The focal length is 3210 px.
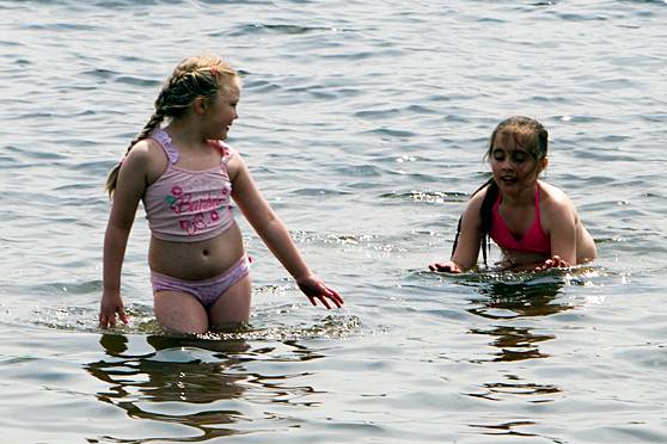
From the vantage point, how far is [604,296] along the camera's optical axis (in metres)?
18.5

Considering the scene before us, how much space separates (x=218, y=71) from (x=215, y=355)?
1529 millimetres

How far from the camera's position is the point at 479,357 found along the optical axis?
50.9 feet

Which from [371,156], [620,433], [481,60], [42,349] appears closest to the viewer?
[620,433]

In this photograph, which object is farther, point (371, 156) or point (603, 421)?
point (371, 156)

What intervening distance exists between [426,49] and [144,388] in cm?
2158

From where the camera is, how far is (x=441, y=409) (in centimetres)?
1372

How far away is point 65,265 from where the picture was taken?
1997cm

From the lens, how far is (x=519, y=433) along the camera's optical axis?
12937mm

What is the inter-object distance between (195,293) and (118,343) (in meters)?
0.56

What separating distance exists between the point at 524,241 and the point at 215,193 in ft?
13.1

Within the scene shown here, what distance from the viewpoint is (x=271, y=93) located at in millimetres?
31344

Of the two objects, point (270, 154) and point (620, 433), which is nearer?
point (620, 433)

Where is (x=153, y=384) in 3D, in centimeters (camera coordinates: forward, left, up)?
(1437, 81, -73)

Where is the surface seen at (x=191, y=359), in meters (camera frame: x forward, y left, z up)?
(15.24, 0.67, -0.66)

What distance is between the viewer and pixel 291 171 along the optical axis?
1006 inches

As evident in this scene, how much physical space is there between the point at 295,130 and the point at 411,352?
12807 millimetres

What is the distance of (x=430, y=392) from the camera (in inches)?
560

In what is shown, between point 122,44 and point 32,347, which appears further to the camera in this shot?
point 122,44

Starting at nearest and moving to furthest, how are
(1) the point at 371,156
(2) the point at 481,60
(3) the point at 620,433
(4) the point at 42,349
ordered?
1. (3) the point at 620,433
2. (4) the point at 42,349
3. (1) the point at 371,156
4. (2) the point at 481,60

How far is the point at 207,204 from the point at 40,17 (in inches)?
890

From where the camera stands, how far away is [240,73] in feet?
108

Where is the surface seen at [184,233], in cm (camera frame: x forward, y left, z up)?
(1611, 75, -6)
